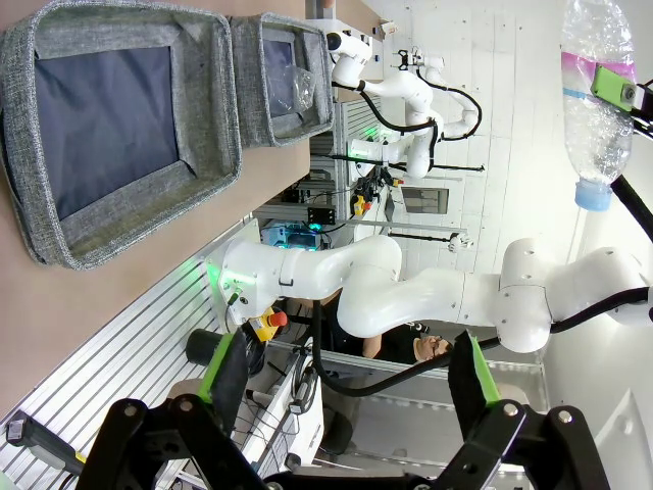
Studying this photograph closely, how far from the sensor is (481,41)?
2640mm

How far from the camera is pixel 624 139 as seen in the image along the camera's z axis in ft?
0.663

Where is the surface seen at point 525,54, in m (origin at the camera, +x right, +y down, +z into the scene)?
(1.685, -1.690, 2.561)

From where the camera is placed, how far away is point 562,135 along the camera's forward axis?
274.5cm

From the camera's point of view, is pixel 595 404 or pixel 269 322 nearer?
pixel 269 322

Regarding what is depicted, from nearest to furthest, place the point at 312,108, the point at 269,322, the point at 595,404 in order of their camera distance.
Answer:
the point at 312,108, the point at 269,322, the point at 595,404

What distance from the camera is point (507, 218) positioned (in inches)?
127.92

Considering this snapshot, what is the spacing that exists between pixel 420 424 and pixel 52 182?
3290 mm

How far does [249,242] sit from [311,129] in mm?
314

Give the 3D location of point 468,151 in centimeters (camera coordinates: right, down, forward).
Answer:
(125.2, -89.8, 310.8)

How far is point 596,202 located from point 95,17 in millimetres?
473

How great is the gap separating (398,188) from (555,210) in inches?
64.76

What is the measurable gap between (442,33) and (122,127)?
10.411 feet

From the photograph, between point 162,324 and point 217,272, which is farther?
point 217,272

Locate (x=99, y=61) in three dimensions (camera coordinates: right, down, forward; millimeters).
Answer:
(-239, -196, 295)

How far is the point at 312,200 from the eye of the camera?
7.163ft

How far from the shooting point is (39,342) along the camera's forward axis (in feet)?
0.906

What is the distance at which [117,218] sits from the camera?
0.363 metres

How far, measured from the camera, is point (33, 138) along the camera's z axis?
19.0cm

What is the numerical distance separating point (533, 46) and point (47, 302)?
3.508 m

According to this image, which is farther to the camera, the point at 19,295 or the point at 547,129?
the point at 547,129

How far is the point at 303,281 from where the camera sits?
31.08 inches

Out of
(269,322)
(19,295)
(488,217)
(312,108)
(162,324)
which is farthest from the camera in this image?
(488,217)
